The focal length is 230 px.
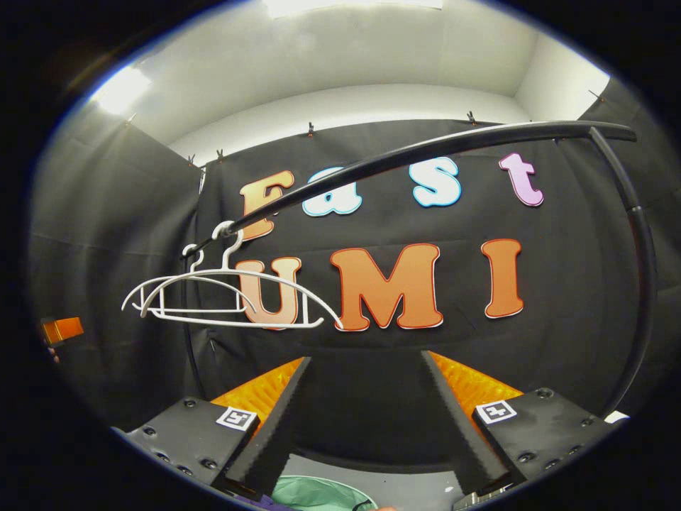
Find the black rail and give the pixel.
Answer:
[443,146]

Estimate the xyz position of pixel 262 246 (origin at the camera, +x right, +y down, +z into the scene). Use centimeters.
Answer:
(-31.7, -4.2, 88.9)

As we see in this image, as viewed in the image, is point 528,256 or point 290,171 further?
point 290,171

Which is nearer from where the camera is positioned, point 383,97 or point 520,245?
point 520,245

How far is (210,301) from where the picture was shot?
2.961ft

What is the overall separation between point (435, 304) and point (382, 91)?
191.6 cm

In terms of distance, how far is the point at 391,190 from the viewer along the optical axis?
2.534 feet

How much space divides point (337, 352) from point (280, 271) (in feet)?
1.296

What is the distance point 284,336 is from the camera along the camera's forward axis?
80.6cm

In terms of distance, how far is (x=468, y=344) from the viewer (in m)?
0.610

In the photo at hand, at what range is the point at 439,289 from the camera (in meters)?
0.672

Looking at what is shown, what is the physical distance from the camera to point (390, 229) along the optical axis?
75.0cm

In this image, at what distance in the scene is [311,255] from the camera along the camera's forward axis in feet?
2.683

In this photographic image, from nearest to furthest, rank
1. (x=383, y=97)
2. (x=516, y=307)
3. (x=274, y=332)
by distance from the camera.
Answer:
(x=516, y=307) → (x=274, y=332) → (x=383, y=97)

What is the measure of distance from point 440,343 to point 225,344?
35.76 inches

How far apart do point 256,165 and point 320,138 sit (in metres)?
0.349

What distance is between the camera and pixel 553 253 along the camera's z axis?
55.1 centimetres

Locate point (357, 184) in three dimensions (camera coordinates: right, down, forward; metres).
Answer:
(0.062, -0.304, 0.815)
